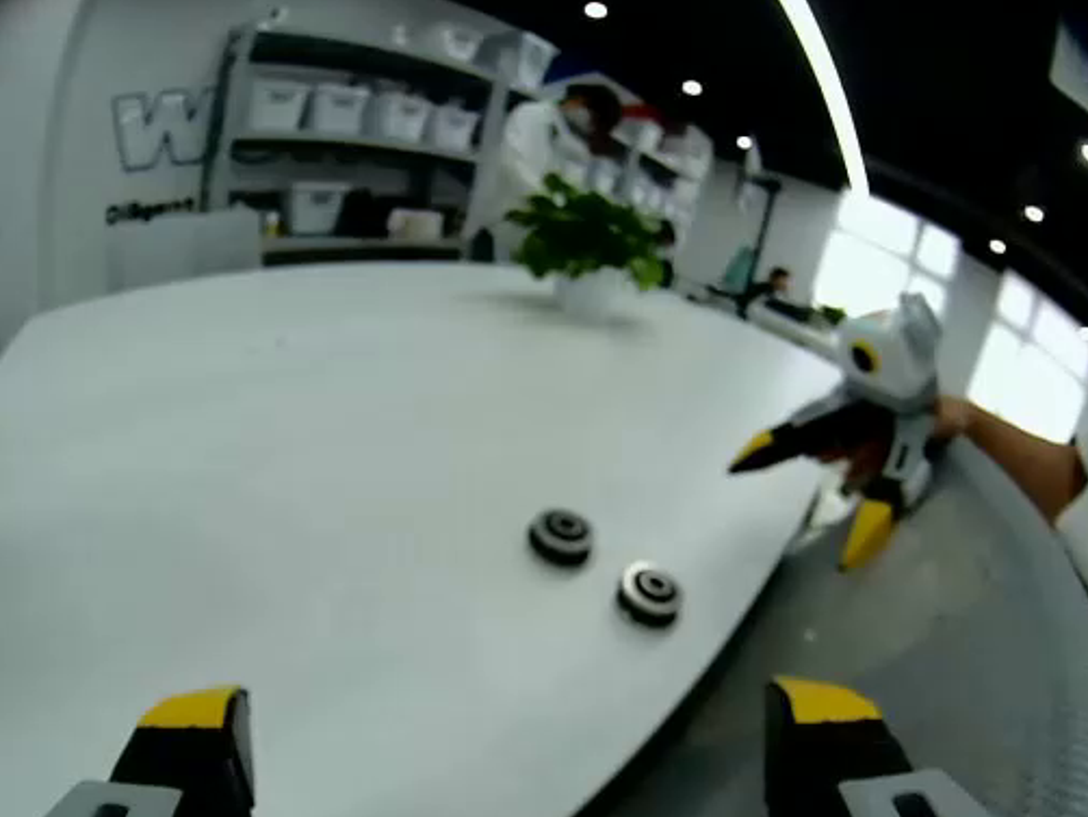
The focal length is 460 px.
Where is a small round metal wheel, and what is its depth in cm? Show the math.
Location: (562, 538)
Endpoints: (532, 522), (590, 551)
Apparent size = sqrt((590 - 532)^2 + (551 - 522)^2) = 65 px
Real size: about 4.1 cm
Depth = focal length * real size / apparent size = 460 * 4.1 / 65 = 29.0 cm
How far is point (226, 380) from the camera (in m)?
0.442
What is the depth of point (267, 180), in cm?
167.7
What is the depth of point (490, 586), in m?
0.265
